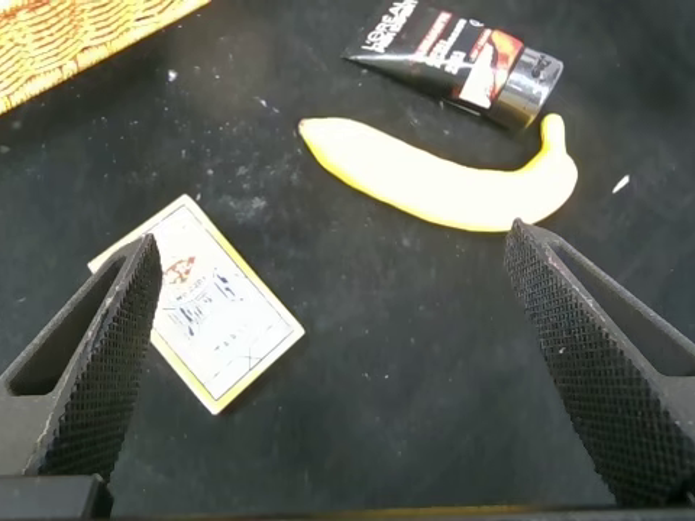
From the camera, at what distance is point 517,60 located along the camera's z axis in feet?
0.978

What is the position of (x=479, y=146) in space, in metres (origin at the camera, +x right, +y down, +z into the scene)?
(0.088, -0.076, 0.325)

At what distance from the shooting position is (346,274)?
0.889ft

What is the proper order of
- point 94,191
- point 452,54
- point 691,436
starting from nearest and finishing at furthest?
point 691,436 < point 94,191 < point 452,54

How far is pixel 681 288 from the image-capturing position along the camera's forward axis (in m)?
0.348

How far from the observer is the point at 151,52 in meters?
0.266

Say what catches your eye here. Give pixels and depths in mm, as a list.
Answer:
- banana [433,183]: 274 mm
- card box [210,319]: 225 mm

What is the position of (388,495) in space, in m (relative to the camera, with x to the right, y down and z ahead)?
(0.021, 0.122, 0.246)

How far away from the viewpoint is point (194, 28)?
279 mm

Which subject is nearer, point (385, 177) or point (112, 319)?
point (112, 319)

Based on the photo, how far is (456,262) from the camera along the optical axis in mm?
296

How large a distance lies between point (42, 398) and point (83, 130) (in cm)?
22.1

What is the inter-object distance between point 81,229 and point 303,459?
16.5 cm

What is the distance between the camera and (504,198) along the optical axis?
28.7 cm

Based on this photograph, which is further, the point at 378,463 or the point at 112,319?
the point at 378,463

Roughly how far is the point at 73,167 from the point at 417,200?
191mm

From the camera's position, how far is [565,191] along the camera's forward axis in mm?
306
